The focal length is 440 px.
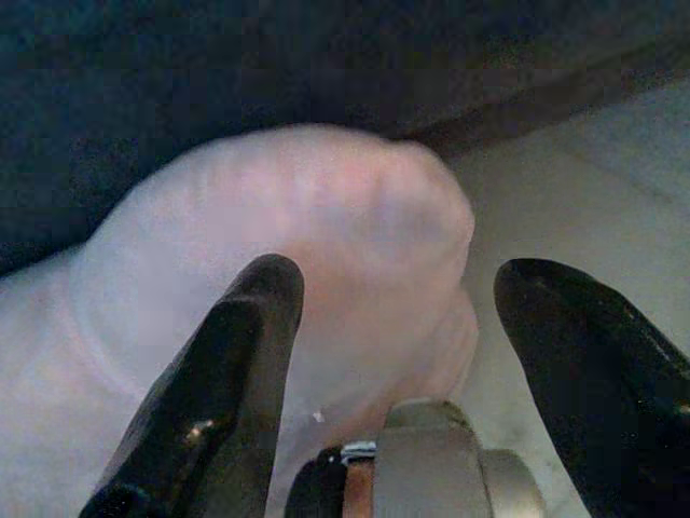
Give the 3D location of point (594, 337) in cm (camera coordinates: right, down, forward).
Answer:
(3.8, 1.2, 6.6)

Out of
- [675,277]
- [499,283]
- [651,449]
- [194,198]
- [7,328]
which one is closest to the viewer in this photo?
[651,449]

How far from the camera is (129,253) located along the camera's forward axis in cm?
13.9

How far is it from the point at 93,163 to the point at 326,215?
0.244 ft

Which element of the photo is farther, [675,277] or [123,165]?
[675,277]

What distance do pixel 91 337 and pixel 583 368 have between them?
14.9cm

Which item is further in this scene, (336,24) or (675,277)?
(675,277)

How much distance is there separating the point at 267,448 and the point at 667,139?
518mm

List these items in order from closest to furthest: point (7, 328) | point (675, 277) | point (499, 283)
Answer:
point (499, 283), point (7, 328), point (675, 277)

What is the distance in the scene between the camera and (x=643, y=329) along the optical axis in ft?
0.212

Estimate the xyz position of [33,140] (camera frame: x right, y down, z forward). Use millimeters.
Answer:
(-86, -32, 119)

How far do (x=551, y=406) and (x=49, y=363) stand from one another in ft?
0.534

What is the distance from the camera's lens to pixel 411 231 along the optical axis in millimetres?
140

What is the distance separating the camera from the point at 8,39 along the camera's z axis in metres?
0.090

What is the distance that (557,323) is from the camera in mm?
77

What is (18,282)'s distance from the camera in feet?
0.567

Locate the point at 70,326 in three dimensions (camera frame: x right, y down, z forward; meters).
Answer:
(-0.097, 0.024, 0.151)

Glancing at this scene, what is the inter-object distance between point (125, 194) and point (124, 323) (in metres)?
0.044

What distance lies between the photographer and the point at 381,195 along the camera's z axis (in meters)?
0.131

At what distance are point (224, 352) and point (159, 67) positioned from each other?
0.080m

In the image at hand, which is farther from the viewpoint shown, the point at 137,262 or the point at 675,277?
the point at 675,277

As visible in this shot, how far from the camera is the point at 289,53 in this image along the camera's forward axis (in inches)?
4.52

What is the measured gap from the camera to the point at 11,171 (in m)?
0.127
